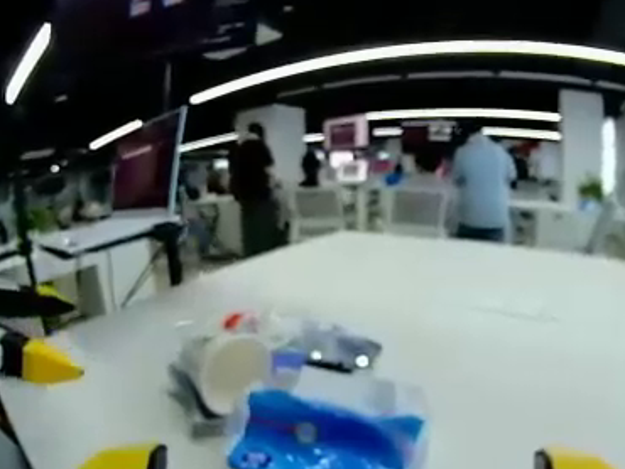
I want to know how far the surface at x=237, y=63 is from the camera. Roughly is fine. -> It's roughly 4.5 m from the lens.
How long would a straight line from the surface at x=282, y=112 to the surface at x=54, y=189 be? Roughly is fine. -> About 4.0 m.
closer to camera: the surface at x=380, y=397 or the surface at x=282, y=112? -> Pretty sure it's the surface at x=380, y=397.
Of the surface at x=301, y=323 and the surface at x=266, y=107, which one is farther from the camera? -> Farther: the surface at x=266, y=107
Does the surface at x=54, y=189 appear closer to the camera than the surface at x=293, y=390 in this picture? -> no
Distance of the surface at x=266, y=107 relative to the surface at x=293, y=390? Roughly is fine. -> Around 6.0 m.
